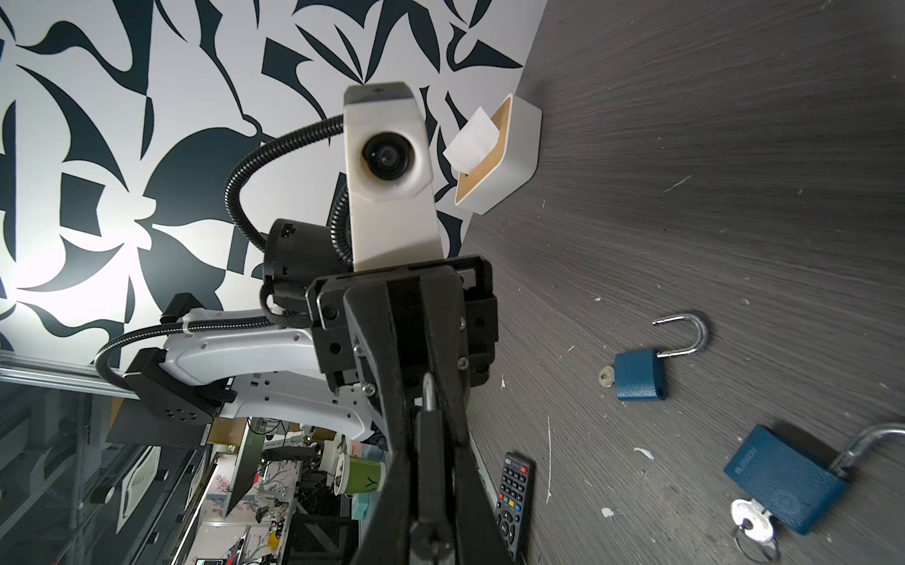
To get the ringed key at pixel (752,519) to the position of the small key at pixel (606,377), move it in camera terms 26 millimetres to the left, 47 millimetres up and 107 millimetres forward.
In image terms, the vertical direction the small key at pixel (606,377) must move to reach the black remote at pixel (514,493) is down.
To place the ringed key at pixel (752,519) at the black remote at pixel (514,493), the robot would have to move it horizontally to the left in the image.
In distance from the camera, the black remote at pixel (514,493) compared with the ringed key at pixel (752,519) is farther.
